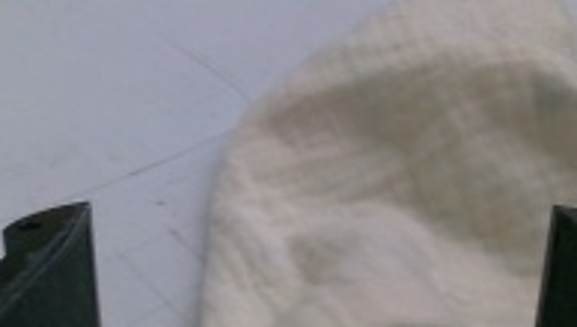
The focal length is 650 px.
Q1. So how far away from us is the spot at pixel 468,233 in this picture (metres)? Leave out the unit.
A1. 0.21

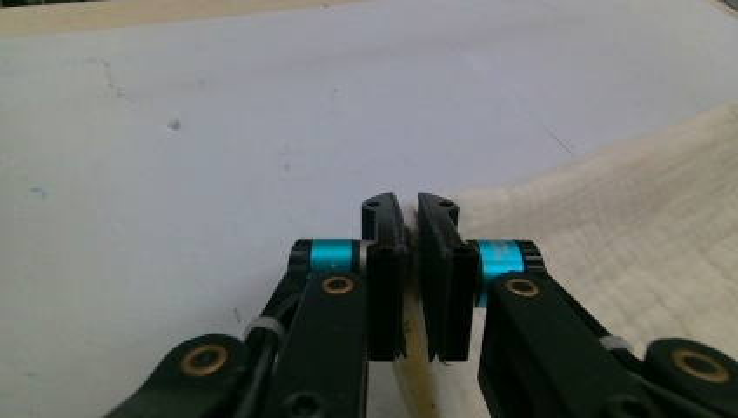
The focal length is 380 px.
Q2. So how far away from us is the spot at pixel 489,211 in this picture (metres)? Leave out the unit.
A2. 0.17

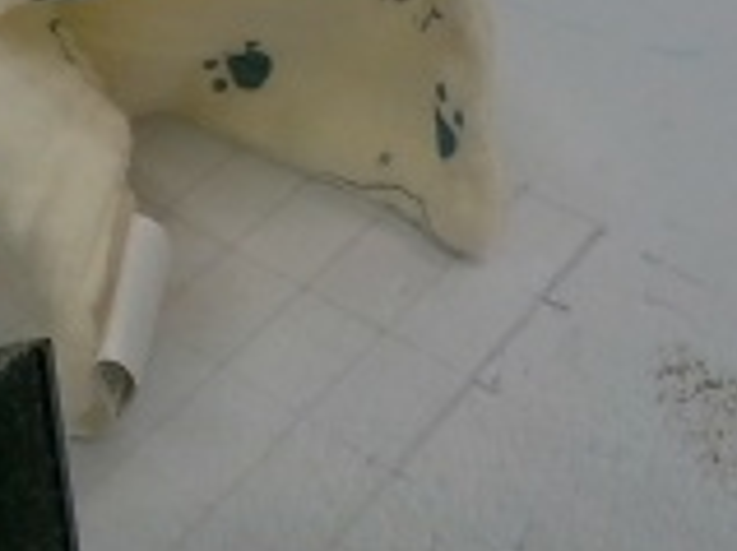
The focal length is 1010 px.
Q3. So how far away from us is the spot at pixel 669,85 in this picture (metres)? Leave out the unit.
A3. 0.23

